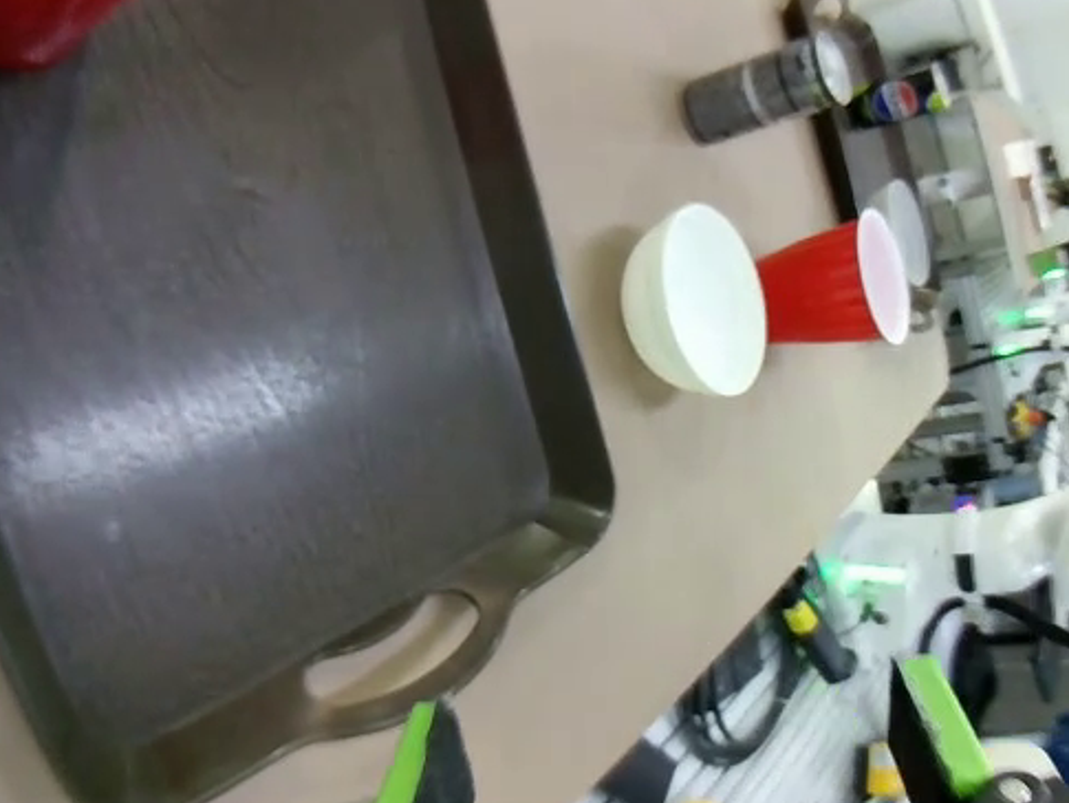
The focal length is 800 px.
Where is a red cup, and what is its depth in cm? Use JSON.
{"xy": [834, 287], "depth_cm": 50.8}
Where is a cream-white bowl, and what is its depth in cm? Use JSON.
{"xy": [693, 294], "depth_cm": 44.6}
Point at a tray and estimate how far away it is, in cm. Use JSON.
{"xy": [267, 400], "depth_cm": 28.1}
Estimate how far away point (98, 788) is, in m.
0.19
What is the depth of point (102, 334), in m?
0.23
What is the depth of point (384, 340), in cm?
33.1
